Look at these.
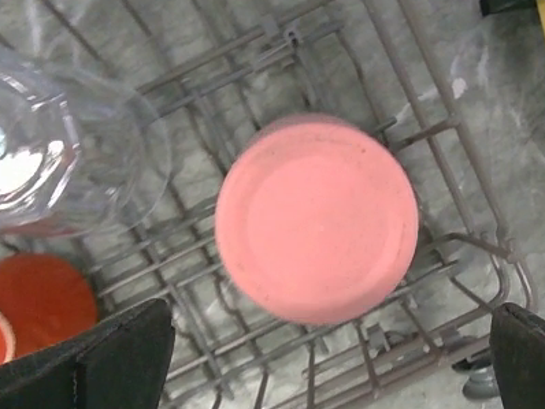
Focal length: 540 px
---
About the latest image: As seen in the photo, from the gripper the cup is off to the left.
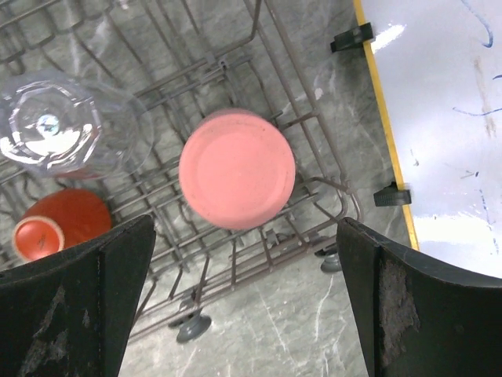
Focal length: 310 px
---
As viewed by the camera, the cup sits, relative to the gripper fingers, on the left.
